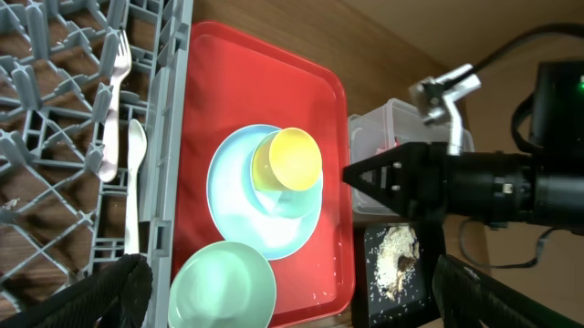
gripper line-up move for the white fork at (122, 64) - left: 17.3 cm, up: 3.3 cm
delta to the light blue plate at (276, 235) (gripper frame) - left: 2.2 cm, down: 20.1 cm, forward: 26.0 cm
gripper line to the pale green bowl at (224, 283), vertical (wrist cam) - down: 21.4 cm
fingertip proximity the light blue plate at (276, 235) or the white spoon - the white spoon
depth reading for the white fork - 29.9 cm
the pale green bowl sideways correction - left: 8.2 cm
